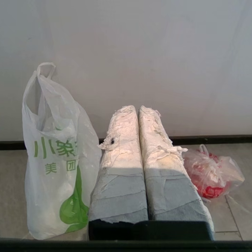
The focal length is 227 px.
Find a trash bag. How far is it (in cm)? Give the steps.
Location: (56, 154)
Edges: (59, 84), (65, 232)
Size in pixels = √((65 − 59)² + (232 − 84)²) = 148 px
Real size ≈ 42.6 cm
Depth = focal length × real size / size in pixels = 227 × 42.6 / 148 = 65.3 cm
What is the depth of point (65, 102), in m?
0.620
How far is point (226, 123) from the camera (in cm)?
90.8
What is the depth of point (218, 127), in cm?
92.0
